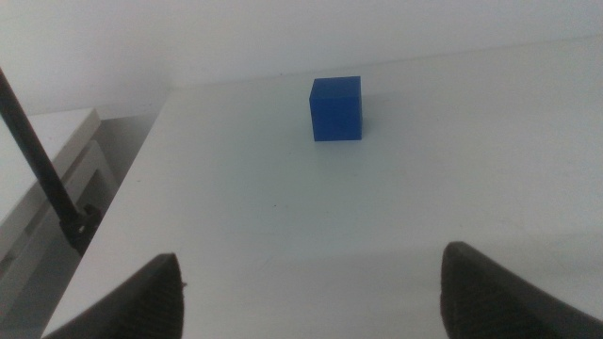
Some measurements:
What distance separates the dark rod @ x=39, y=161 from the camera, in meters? The camera is 0.412m from the dark rod @ x=39, y=161.
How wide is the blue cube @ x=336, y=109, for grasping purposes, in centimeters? It measures about 4.9cm.
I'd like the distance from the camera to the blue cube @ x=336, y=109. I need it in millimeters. The camera is 409mm from the blue cube @ x=336, y=109.
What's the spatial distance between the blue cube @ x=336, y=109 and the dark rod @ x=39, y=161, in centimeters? Approximately 29.0cm.
